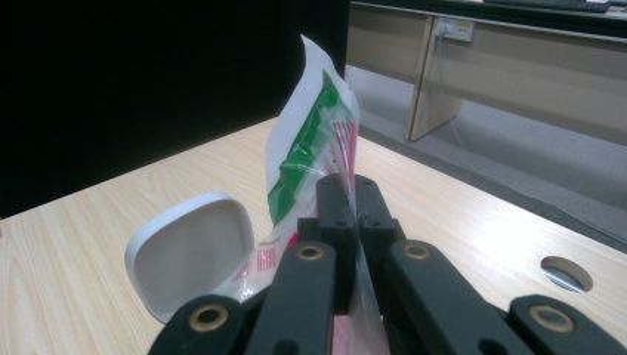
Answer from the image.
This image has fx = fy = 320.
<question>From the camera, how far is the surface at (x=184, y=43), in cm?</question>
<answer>90 centimeters</answer>
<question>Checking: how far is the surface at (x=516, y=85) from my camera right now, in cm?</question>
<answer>143 centimeters</answer>
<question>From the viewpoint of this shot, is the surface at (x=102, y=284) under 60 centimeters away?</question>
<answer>yes</answer>
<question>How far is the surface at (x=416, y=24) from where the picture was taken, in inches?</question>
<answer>62 inches</answer>
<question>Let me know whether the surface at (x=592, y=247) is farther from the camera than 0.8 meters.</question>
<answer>no</answer>
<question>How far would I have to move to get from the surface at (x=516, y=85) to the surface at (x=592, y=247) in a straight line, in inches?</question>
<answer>50 inches</answer>
